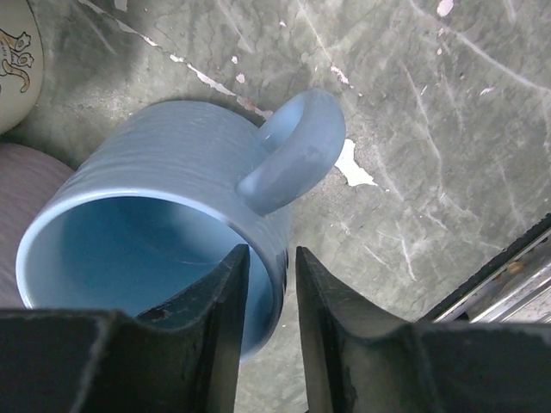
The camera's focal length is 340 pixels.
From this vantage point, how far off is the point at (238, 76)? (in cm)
16 cm
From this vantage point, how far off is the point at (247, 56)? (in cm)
16 cm
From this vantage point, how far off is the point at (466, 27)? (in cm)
15 cm
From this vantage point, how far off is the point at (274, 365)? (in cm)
27 cm
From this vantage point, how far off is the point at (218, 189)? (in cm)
11 cm
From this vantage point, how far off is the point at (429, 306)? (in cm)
24 cm
